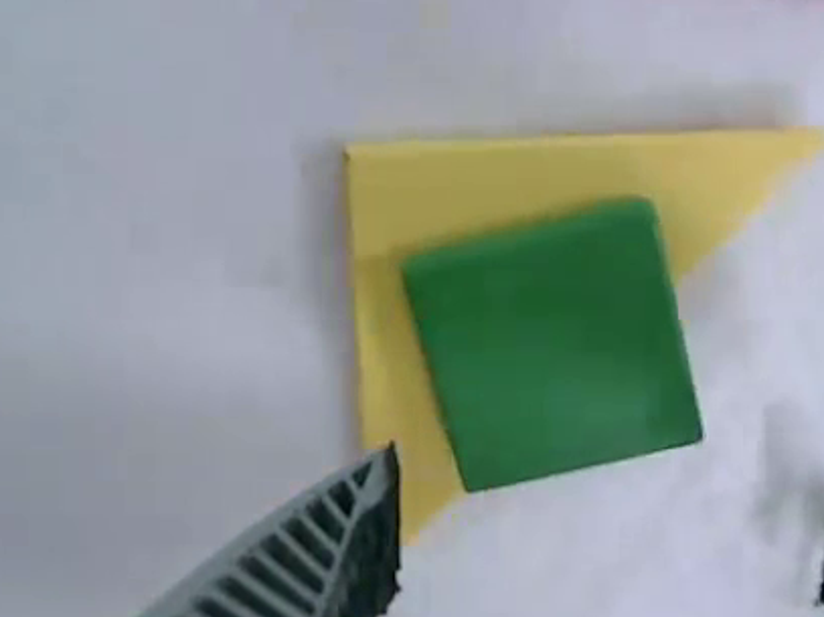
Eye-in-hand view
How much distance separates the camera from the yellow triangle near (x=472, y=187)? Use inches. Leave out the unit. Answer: 5.3
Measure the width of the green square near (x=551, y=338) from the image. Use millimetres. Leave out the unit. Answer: 38
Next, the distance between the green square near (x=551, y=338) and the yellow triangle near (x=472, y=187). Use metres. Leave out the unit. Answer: 0.026
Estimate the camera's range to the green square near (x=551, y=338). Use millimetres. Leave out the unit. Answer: 138
